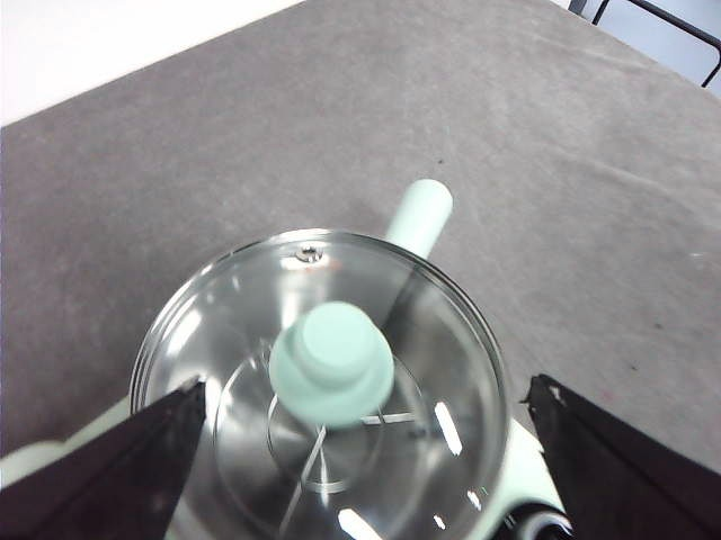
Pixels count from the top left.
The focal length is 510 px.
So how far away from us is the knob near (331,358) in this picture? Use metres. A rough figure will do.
about 0.19 metres

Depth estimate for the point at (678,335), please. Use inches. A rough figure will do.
about 17 inches

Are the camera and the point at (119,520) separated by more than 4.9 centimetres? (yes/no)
yes

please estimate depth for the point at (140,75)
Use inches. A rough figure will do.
about 21 inches

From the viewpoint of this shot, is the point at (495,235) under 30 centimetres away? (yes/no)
no

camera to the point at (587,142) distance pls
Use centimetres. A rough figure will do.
about 56 centimetres

